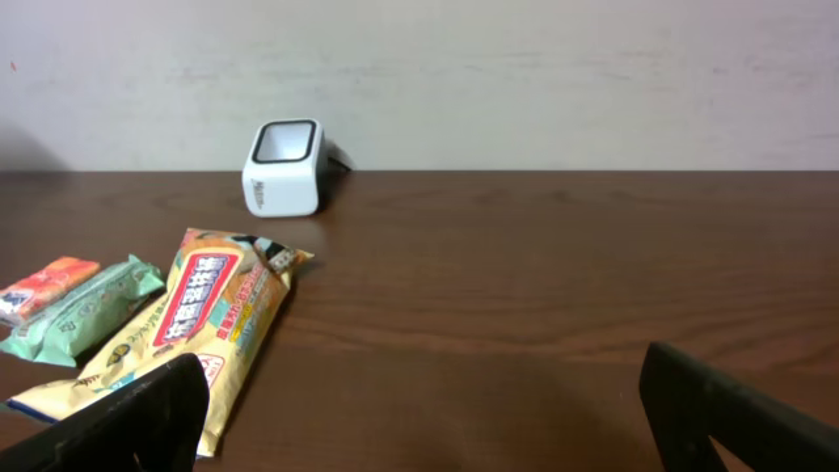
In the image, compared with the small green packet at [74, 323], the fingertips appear lower.
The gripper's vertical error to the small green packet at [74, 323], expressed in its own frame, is 12 centimetres down.
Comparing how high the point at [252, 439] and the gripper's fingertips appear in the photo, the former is lower.
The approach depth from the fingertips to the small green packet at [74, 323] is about 19 centimetres.
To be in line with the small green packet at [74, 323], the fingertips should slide 26 centimetres left.
